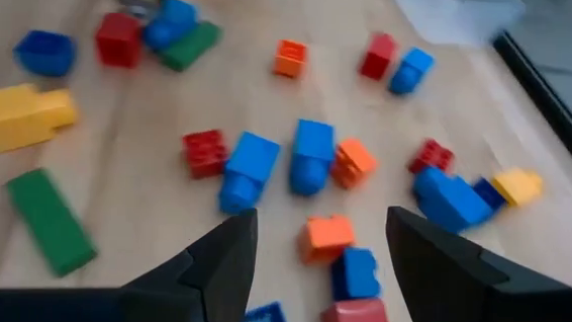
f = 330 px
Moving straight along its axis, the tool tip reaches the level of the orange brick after 3.8 inches.
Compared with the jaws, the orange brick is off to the right.
